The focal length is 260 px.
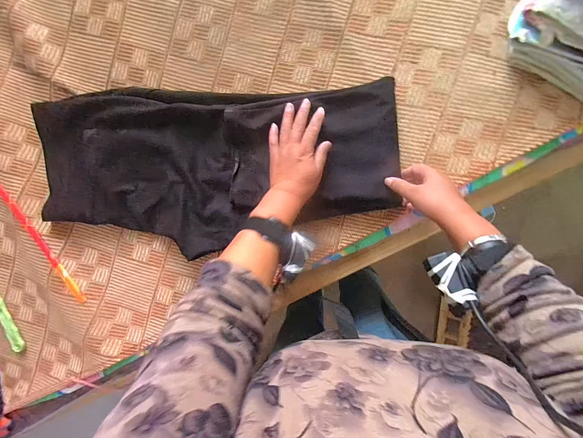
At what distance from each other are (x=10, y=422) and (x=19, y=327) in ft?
0.808

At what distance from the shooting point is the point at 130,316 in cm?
53.5

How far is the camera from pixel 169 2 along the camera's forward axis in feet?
1.584

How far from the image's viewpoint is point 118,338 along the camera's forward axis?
0.530 metres

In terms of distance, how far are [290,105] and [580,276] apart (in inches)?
66.49

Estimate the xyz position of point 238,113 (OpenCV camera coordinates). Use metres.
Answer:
(-0.091, -0.180, 0.443)

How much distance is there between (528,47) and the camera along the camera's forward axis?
405 millimetres

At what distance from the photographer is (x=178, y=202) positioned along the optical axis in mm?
488

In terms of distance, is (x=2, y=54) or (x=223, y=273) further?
(x=2, y=54)

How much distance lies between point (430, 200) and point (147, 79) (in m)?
0.543

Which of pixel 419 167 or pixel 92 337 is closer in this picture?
pixel 419 167

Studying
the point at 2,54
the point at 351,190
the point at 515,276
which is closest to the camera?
the point at 515,276

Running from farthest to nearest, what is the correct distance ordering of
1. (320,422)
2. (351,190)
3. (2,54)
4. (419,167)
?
1. (2,54)
2. (351,190)
3. (419,167)
4. (320,422)

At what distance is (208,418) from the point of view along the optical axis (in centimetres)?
17.1

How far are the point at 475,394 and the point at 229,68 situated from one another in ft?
1.837

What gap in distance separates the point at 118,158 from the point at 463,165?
62.0 cm

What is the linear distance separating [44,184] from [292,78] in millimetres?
538

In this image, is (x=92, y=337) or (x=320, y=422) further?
(x=92, y=337)

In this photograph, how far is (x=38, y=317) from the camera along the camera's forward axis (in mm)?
544

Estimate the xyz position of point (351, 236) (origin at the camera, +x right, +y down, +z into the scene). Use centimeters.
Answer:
(11.0, 3.1, 47.4)

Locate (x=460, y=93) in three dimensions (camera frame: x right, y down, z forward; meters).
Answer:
(0.285, -0.212, 0.440)

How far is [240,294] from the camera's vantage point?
27.9cm

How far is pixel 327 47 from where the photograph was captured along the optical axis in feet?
1.523
